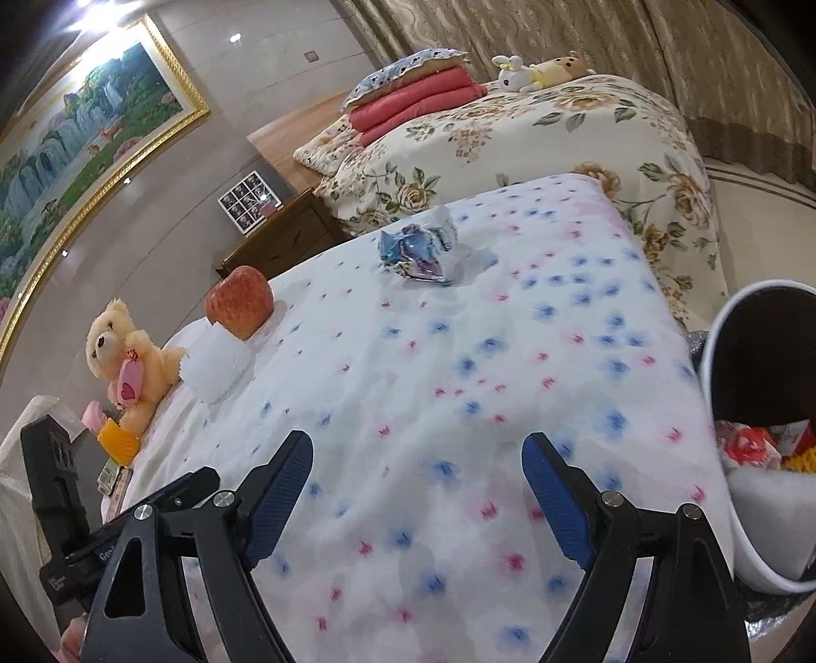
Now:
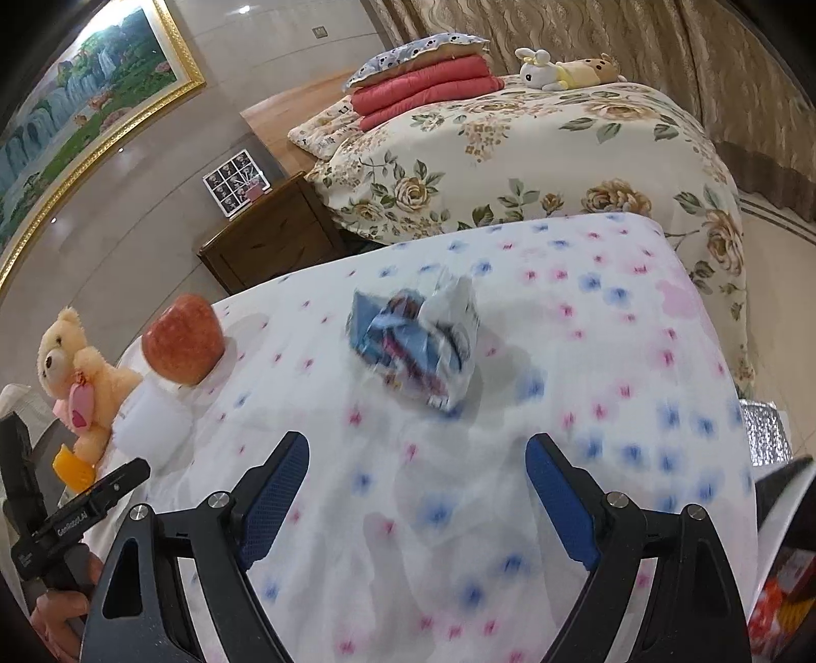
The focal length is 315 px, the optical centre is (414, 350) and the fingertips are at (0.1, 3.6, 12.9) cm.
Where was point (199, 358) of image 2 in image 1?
[256, 310]
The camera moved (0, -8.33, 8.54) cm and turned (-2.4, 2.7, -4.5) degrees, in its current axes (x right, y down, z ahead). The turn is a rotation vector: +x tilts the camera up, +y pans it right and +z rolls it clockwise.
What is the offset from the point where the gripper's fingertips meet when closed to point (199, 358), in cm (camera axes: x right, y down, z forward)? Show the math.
Match in image 1: (256, 310)
Lens distortion: too large to triangulate
Estimated depth ~ 24.1 cm
Right of the camera ~ -19.9 cm
Down from the camera ~ 0.7 cm
From the fingertips = (right, down, depth) - fingertips = (-19.9, 0.7, 24.1) - (0.1, 3.6, 12.9) = (-20.0, -2.9, 11.2) cm
Between the fingers? no
